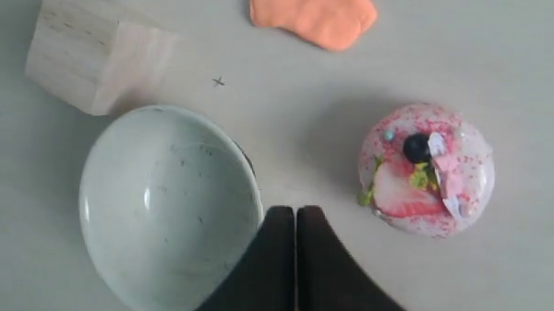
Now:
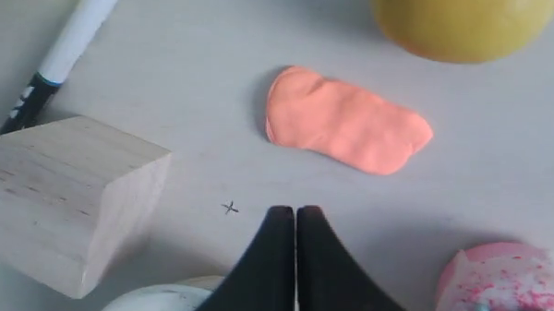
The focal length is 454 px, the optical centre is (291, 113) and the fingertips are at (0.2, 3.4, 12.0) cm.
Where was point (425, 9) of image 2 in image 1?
out of view
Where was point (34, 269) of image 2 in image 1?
[63, 90]
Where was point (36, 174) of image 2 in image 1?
[71, 13]
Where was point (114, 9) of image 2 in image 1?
out of view
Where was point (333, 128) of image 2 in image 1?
[299, 8]
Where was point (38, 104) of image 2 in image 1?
out of view
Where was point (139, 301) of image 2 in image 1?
[137, 115]
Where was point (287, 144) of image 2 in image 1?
[264, 23]
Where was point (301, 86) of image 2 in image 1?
out of view
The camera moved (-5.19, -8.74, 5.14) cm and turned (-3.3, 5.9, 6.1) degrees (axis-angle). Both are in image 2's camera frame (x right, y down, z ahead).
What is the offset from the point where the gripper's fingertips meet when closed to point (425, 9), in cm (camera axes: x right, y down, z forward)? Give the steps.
Match in image 1: out of view, so can't triangulate
Depth ≈ 16.4 cm
Right of the camera = (x − centre x) × depth ÷ focal length = (425 − 291) × 16.4 ÷ 454 = 4.8 cm
Down from the camera = (y − centre y) × depth ÷ focal length = (9 − 113) × 16.4 ÷ 454 = -3.8 cm
From the fingertips = (right, down, depth) − fingertips = (4.8, -3.8, 16.4) − (0.2, 3.4, 12.0) = (4.6, -7.2, 4.4) cm
If I closed now, would that point be between the fingertips? no
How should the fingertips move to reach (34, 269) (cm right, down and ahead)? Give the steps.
Match in image 1: (63, 90)
Lens distortion: small
Corrected for the turn = (63, 90) rotated by (3.3, -5.9, -6.1) degrees = (-2, 90)
Parallax in y = 90 − 269 = -179 px
Pixels from centre = 90 − 113 = -23 px
Depth = (focal length × move down − pixels from centre × move ahead) ÷ parallax = (454 × (-8.74) − (-23) × 5.14) ÷ (-179) = (-3967.96 − (-118.22)) ÷ (-179) = -3849.74 ÷ (-179) = 21.5 cm
Right of the camera ≈ -12.0 cm
Down from the camera ≈ 7.3 cm
From the fingertips = (right, down, depth) − fingertips = (-12.0, 7.3, 21.5) − (0.2, 3.4, 12.0) = (-12.2, 3.9, 9.5) cm
If I closed now, would that point be between the fingertips? no
